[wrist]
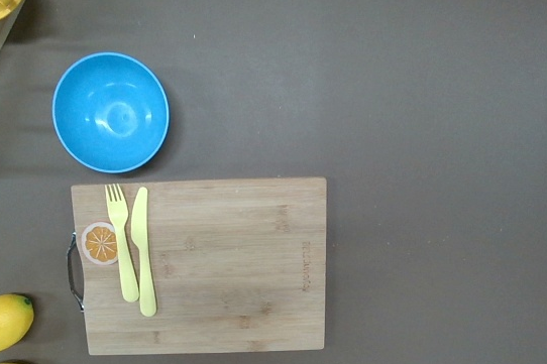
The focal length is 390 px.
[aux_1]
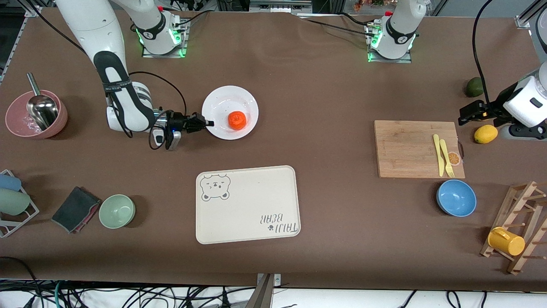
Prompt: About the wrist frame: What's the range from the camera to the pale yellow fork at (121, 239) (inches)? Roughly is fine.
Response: 20 inches.

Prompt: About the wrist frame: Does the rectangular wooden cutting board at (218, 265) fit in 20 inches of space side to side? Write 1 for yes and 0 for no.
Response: 1

